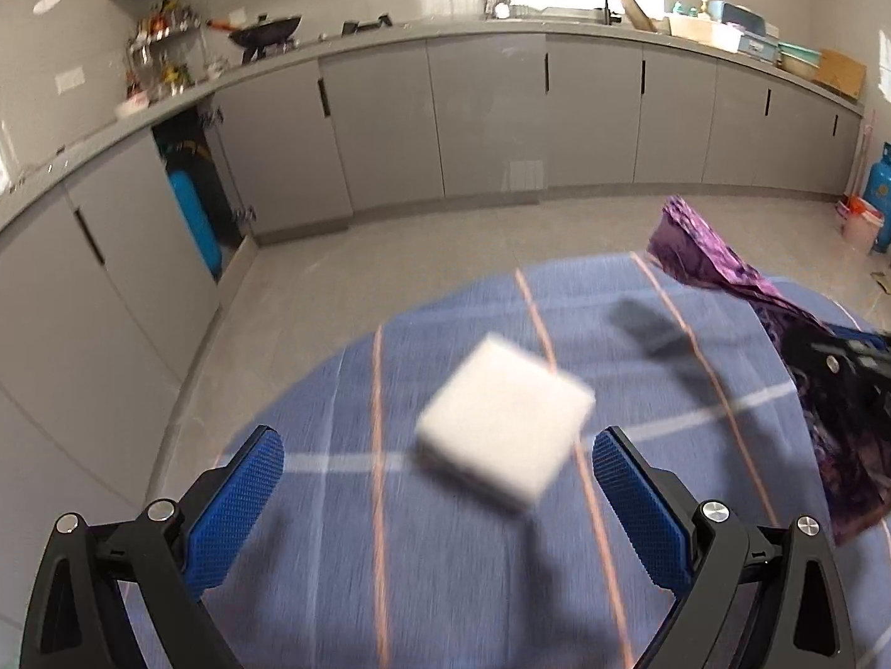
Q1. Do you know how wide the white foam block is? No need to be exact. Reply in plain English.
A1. The width of the white foam block is 6 cm.

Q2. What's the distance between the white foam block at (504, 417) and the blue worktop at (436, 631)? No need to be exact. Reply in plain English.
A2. The white foam block and the blue worktop sit about 9 cm from each other.

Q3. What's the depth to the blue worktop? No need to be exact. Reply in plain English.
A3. The distance between the camera and the blue worktop comes out to 11 cm.

